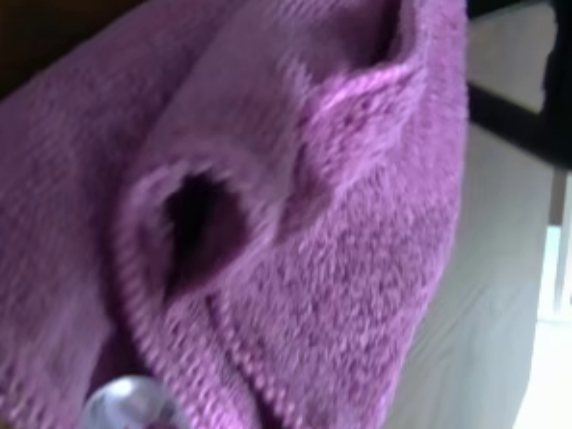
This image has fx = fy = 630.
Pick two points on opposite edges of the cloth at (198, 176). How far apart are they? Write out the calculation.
Real size ≈ 8.8 cm
Edges: (88, 41), (386, 405)
Size in pixels = √((386 - 88)² + (405 - 41)²) = 470 px
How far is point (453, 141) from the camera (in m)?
0.173
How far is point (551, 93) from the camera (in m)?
0.178
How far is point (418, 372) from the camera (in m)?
0.337
